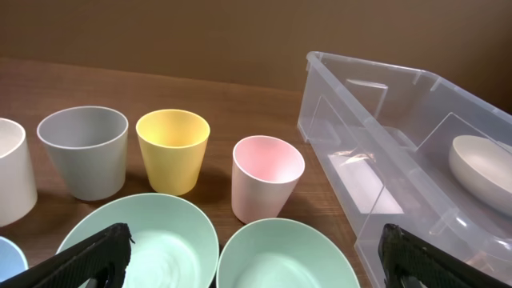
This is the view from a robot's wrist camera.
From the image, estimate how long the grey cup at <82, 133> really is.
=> It comes to about 0.100 meters.
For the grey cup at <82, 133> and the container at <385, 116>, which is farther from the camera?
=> That's the container.
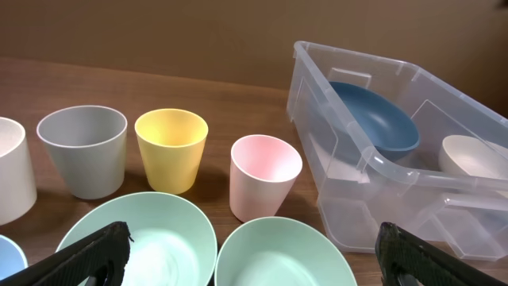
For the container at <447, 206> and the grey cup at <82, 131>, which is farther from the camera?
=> That's the grey cup.
